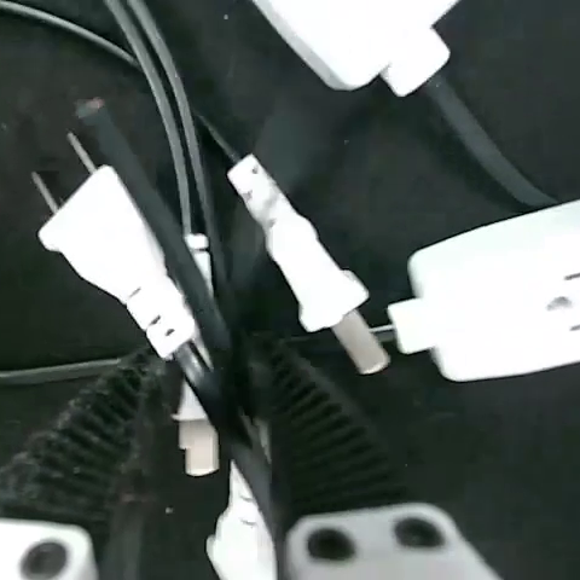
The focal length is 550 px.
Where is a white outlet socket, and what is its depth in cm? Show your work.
Pixel: (523, 291)
Edge pixels: (497, 222), (531, 372)
Size in pixels = √((531 − 497)² + (372 − 222)²) = 154 px
Real size ≈ 3.4 cm
Distance = focal length × real size ÷ size in pixels = 550 × 3.4 ÷ 154 = 12.1 cm
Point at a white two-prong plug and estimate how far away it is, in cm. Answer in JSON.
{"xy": [106, 248], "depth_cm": 11.1}
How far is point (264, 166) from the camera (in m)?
0.13
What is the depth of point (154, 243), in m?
0.11
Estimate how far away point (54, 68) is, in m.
0.12
